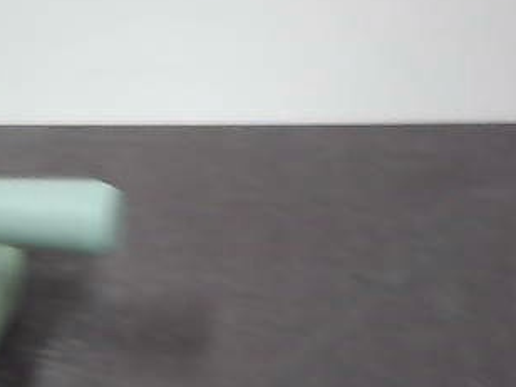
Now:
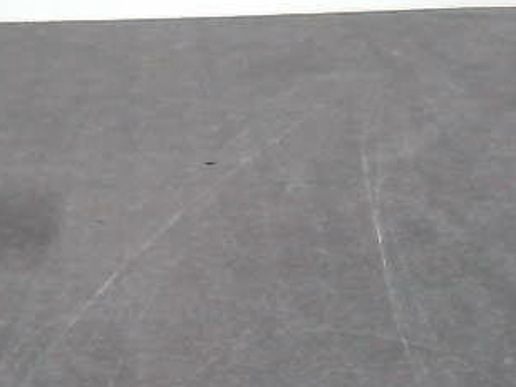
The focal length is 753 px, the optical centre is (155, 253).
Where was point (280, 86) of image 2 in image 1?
[433, 200]
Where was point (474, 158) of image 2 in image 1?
out of view
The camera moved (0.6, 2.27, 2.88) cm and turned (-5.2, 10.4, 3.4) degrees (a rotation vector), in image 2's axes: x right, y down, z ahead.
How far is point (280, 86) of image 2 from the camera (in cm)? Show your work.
Same point in image 1: (433, 200)
Lens distortion: small
Without the rotation = (433, 200) rotated by (5.2, -10.4, -3.4) degrees = (283, 123)
Shift in y = 123 − 86 = 37 px
Pixels from centre = 123 − 253 = -130 px
Depth = (focal length × move down − pixels from centre × move ahead) ÷ shift = (753 × 2.27 − (-130) × 2.88) ÷ 37 = (1709.31 − (-374.4)) ÷ 37 = 2083.71 ÷ 37 = 56.3 cm
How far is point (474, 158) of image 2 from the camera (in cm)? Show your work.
Same point in image 1: out of view, so can't triangulate
Estimated depth ≈ 45.9 cm
